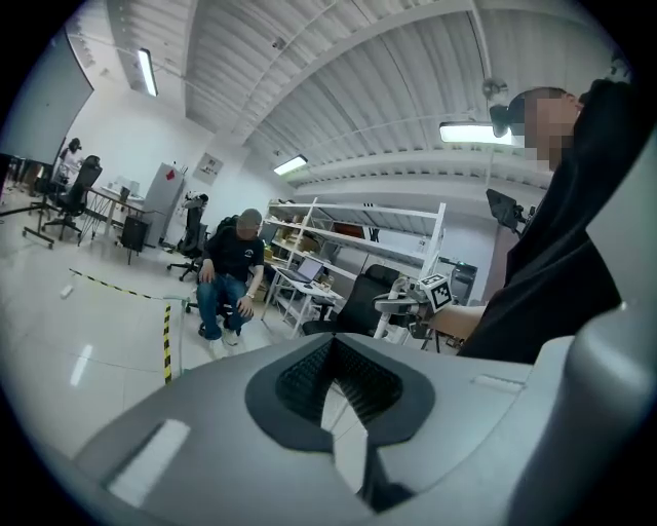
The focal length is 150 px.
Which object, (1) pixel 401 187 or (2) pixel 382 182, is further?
(2) pixel 382 182

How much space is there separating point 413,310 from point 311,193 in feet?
13.519

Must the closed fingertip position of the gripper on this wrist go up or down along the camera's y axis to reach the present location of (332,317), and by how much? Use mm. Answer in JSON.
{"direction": "down", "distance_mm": 593}

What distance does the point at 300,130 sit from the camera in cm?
223.7

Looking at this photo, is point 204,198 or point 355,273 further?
point 355,273

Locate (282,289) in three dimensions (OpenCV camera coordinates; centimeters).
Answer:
(-86.2, 52.8, 269.0)

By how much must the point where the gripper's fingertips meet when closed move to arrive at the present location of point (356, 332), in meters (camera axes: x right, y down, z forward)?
(0.236, 0.632, 1.265)

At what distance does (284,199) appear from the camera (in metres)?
4.229

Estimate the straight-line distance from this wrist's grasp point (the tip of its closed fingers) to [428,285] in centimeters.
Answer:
31.4

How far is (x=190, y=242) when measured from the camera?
176.5 centimetres

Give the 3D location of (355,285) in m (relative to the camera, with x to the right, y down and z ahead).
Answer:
(0.256, 0.260, 1.571)

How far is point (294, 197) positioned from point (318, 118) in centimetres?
273.0

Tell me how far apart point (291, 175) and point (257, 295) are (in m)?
3.337

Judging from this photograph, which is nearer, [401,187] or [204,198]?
[204,198]

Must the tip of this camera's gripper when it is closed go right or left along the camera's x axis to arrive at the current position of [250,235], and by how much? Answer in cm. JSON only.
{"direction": "left", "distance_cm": 69.0}

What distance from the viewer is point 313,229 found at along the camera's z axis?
2.404 m

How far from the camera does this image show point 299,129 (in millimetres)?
2215

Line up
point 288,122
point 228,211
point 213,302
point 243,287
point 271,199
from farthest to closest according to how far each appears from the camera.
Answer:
point 271,199 → point 228,211 → point 288,122 → point 243,287 → point 213,302

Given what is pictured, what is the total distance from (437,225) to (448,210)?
4.227 ft

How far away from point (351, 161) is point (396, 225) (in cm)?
150.5

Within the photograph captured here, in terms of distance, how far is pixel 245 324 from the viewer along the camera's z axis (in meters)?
1.642

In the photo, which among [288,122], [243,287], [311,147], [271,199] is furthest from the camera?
[271,199]

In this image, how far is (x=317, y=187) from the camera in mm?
3863

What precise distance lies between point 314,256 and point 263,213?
7.531 feet

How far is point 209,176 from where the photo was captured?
2637 mm

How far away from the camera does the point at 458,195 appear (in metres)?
1.714

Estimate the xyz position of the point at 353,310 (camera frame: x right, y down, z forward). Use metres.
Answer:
(0.222, 0.498, 1.463)
